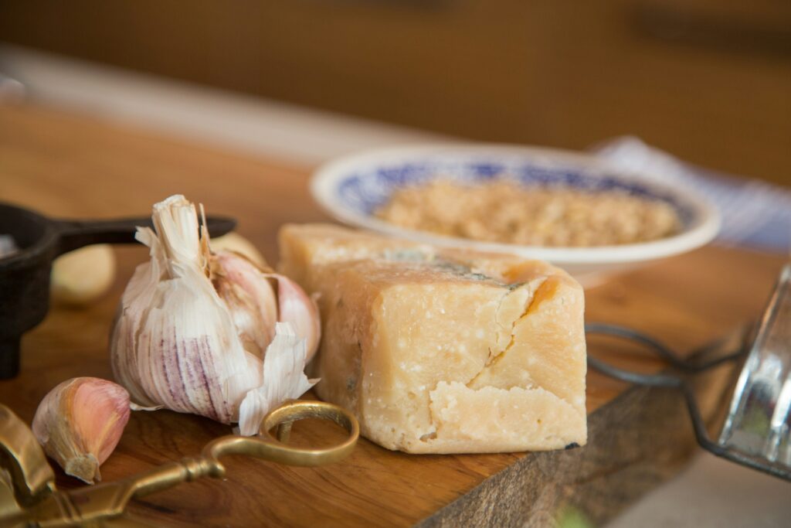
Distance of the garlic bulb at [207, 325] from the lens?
361 mm
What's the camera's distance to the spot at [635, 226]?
541 mm
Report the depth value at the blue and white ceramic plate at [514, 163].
634 mm
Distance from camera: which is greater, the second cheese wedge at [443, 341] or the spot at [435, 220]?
the spot at [435, 220]
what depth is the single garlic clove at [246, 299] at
381 mm
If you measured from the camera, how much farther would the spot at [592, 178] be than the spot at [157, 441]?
251 mm
